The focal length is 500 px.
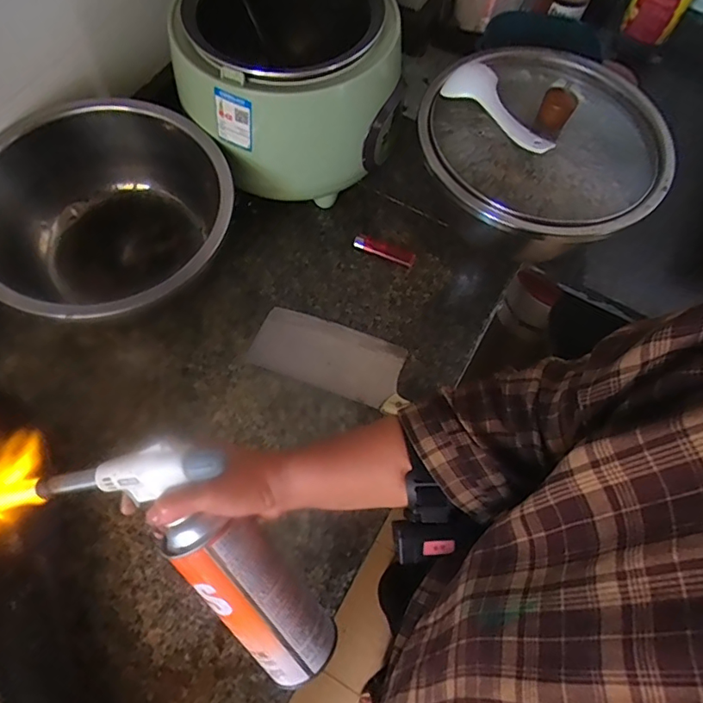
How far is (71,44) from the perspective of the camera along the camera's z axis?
62.6cm

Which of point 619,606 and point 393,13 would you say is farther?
point 393,13

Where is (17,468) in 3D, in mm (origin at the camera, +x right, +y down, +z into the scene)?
(-312, 109, 469)

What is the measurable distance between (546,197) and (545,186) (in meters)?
0.01

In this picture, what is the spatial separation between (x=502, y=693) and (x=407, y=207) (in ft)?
2.04

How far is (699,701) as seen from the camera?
0.541ft

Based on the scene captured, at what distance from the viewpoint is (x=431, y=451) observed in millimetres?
356

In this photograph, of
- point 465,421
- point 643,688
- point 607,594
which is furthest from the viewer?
point 465,421

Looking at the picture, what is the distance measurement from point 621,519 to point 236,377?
1.545 ft

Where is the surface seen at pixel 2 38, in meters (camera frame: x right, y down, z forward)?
(-0.434, -0.389, 0.623)

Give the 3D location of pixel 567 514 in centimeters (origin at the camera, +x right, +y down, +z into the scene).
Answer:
(10.0, 7.6, 23.2)

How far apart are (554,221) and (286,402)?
37.1cm

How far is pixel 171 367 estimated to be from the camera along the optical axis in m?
0.61

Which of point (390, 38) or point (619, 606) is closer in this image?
point (619, 606)

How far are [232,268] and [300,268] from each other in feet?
0.30

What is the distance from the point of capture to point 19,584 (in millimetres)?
439

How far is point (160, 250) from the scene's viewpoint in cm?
66.1

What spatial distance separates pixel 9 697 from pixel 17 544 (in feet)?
0.39

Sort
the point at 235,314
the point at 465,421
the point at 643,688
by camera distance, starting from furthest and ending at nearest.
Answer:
the point at 235,314
the point at 465,421
the point at 643,688

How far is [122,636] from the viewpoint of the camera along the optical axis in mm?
489

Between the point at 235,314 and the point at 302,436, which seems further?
the point at 235,314

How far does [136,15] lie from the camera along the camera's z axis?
2.150ft

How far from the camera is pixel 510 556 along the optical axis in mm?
260
